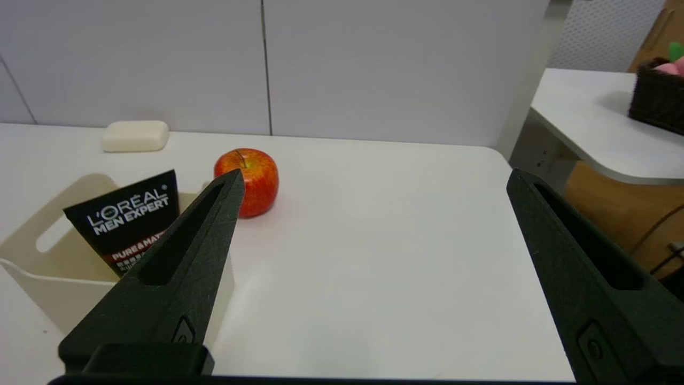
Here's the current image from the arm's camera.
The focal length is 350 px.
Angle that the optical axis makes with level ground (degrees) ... 37
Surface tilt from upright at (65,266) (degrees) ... 2
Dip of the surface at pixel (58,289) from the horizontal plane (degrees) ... 89
